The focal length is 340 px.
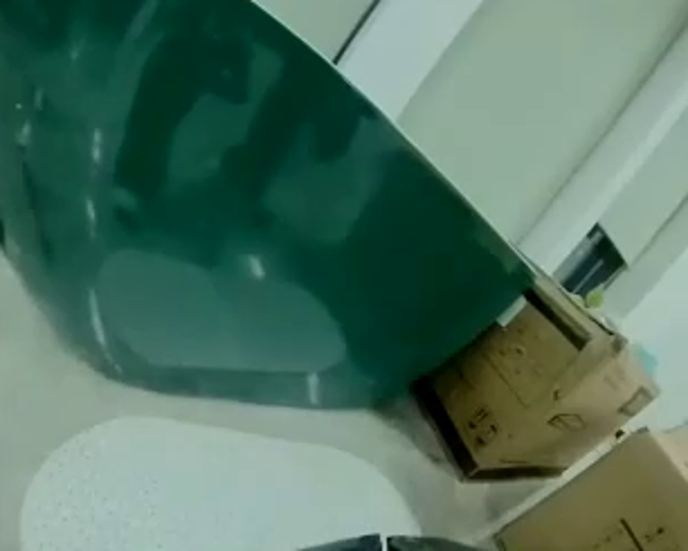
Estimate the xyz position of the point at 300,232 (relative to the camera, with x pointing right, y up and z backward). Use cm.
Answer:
(-5.6, 5.5, -44.4)

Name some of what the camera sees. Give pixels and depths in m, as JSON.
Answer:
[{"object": "dark green bathtub", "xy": [183, 172], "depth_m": 0.357}]

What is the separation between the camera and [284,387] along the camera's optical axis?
0.657 meters

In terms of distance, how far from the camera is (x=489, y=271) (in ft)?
1.928

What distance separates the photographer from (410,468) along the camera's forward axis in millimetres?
734

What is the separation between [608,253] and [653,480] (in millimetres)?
1949

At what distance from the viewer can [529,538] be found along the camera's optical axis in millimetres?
558

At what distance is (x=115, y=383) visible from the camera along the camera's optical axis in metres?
0.540

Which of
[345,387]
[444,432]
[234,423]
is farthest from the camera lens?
[444,432]

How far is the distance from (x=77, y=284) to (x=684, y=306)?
3.129m

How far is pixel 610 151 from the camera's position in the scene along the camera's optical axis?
1.257 meters

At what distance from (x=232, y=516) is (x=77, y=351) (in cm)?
38.8

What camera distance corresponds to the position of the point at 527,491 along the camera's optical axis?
0.882m

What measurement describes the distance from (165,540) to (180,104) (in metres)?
0.534

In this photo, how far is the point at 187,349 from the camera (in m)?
0.521

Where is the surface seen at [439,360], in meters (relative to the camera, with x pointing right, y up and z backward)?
(0.226, -0.198, -0.765)

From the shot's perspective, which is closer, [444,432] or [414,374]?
[414,374]

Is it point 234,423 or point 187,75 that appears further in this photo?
point 234,423
